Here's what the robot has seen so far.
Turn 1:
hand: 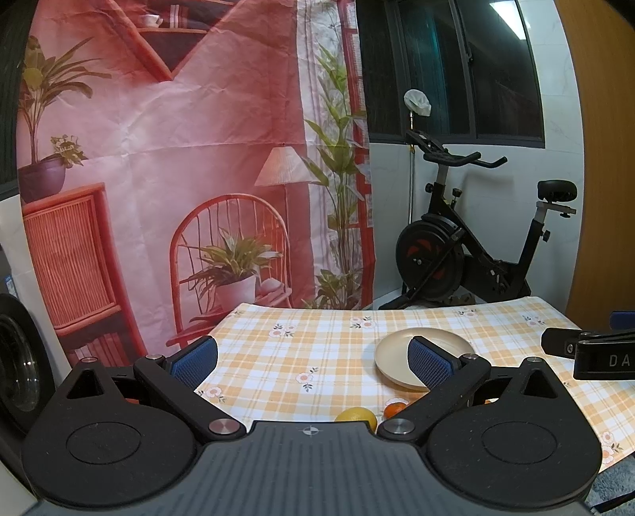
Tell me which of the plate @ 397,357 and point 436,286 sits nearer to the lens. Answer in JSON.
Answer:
{"value": "plate @ 397,357"}
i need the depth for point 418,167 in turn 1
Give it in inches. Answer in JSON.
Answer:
{"value_in": 71.7}
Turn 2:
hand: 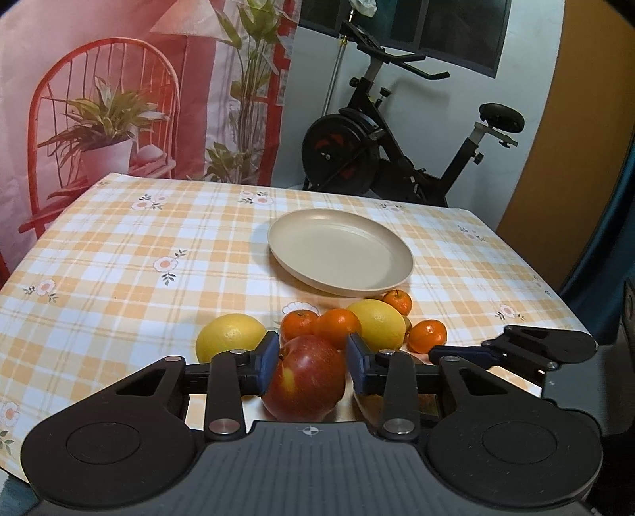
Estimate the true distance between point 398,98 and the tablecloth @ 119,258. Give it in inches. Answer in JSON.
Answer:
{"value_in": 62.3}
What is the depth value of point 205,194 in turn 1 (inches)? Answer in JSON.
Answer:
{"value_in": 28.7}
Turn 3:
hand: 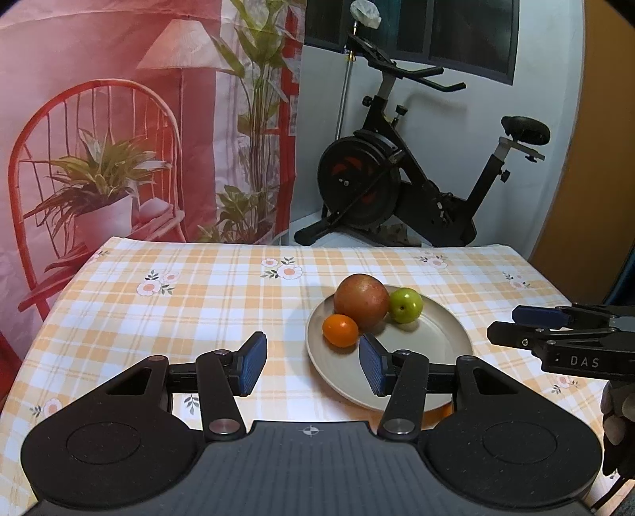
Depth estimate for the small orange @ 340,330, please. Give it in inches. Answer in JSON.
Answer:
{"value_in": 12.4}
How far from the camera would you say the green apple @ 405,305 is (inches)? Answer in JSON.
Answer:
{"value_in": 13.6}
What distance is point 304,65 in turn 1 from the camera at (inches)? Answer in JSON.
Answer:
{"value_in": 34.0}
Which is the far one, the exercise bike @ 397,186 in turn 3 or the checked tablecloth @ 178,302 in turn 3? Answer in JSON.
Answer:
{"value": "exercise bike"}
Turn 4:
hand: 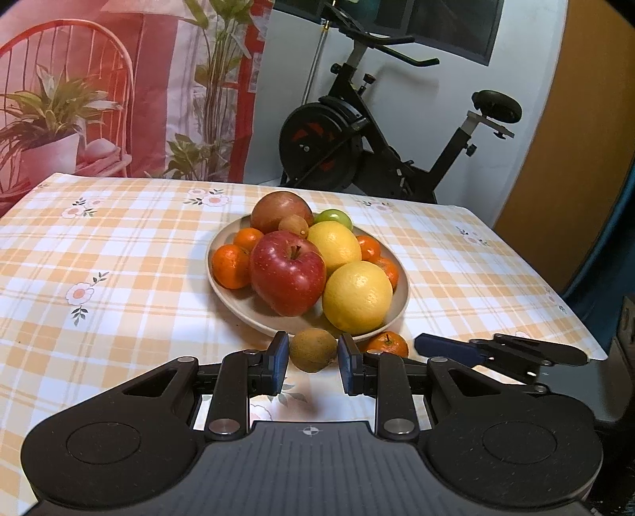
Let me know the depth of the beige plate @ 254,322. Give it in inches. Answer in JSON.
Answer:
{"value_in": 8.0}
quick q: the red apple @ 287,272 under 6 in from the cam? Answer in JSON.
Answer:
{"value": false}
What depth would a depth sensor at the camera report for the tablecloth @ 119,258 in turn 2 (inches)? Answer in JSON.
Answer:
{"value_in": 12.7}
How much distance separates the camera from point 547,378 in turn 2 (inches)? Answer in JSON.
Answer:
{"value_in": 5.2}
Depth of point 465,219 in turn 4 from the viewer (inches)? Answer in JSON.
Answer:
{"value_in": 21.2}
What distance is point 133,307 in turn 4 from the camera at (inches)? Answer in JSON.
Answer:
{"value_in": 8.7}
